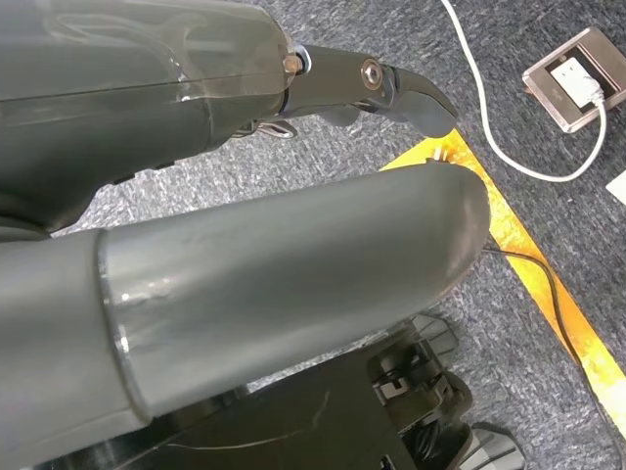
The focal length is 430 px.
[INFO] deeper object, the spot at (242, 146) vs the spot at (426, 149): The spot at (242, 146)
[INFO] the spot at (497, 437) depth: 0.499m
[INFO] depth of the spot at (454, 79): 0.586m
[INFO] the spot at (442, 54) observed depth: 0.598m
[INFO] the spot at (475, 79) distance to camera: 0.575m
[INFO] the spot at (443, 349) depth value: 0.542m
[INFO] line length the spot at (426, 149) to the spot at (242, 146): 0.301m
